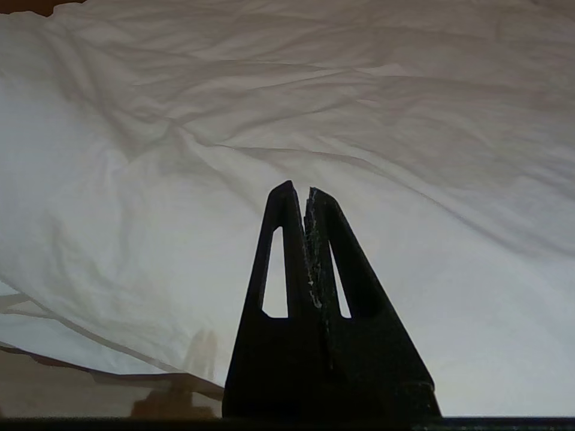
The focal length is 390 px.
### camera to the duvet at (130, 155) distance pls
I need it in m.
0.432 m or so.

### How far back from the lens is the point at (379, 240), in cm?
Maybe 41.6 cm.

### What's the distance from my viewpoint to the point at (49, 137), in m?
Maybe 0.404 m.

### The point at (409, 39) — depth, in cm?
Roughly 80.4 cm from the viewpoint.

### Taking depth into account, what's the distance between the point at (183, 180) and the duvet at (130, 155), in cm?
~7.0 cm

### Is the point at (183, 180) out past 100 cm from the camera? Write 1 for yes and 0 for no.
0

